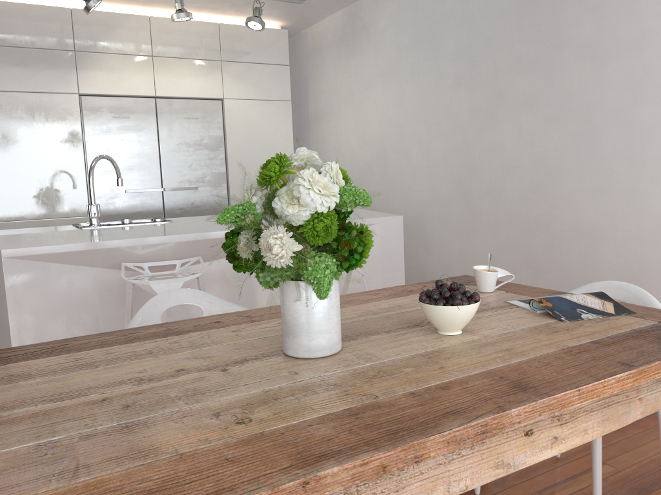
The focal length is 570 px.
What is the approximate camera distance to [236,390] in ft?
3.43

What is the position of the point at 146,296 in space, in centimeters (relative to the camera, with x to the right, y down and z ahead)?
(-92, 24, 286)

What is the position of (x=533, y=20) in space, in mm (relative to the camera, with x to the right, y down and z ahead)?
(1104, -1234, 3112)

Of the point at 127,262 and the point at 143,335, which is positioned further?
the point at 127,262

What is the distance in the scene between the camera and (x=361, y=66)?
4.58 m

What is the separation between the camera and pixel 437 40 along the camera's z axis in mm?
3780

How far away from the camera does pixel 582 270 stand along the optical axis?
118 inches

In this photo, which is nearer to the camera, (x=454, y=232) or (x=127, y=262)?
(x=127, y=262)

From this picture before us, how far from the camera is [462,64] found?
3.61 metres

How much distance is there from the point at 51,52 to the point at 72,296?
7.87 ft

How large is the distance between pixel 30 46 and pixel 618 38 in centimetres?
380

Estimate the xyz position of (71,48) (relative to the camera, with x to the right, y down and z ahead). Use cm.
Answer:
(-191, -147, 422)

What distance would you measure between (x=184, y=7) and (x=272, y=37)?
802mm

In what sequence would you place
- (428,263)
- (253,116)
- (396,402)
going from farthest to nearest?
1. (253,116)
2. (428,263)
3. (396,402)

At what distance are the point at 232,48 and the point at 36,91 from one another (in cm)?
157

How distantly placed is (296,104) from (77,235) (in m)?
3.23

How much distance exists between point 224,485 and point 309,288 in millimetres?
524

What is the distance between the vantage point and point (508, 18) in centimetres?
325

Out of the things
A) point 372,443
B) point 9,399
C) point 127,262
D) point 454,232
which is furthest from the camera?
point 454,232

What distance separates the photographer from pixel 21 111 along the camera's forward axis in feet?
13.4

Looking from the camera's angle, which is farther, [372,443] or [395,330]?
[395,330]

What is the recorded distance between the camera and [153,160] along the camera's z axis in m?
4.59

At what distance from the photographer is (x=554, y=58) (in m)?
3.02
